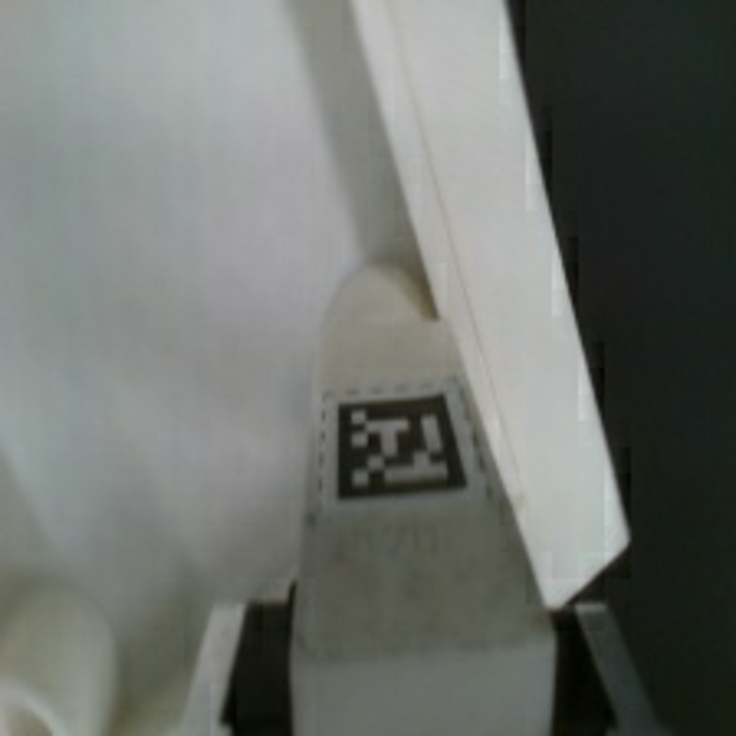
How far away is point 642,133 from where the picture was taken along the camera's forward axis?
0.14 metres

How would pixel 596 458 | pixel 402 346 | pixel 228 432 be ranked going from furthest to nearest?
1. pixel 228 432
2. pixel 596 458
3. pixel 402 346

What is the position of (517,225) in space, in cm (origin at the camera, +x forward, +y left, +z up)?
(11.1, -3.1, 1.6)

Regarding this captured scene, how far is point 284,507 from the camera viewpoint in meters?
0.15

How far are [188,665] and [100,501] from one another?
0.04 meters

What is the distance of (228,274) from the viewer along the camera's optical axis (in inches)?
5.40

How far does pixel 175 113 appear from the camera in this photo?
0.13 meters

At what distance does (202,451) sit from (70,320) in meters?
0.04

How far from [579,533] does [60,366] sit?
0.451ft

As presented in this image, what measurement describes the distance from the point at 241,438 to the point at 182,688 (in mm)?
51

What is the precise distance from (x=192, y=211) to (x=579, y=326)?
0.348ft

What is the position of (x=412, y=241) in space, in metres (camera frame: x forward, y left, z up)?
(0.136, -0.010, 0.018)

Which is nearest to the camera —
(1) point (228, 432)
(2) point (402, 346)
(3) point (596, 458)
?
(2) point (402, 346)

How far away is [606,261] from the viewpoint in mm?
142

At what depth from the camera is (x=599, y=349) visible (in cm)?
14.7

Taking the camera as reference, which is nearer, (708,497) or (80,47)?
(80,47)

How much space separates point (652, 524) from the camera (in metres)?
0.16

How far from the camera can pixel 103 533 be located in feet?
0.49

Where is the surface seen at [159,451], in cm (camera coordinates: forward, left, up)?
(14.6, 6.0, -1.4)

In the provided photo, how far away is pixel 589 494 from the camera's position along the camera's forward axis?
4.88 inches

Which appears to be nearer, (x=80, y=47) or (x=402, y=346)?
(x=402, y=346)

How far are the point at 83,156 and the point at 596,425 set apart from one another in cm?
13.0
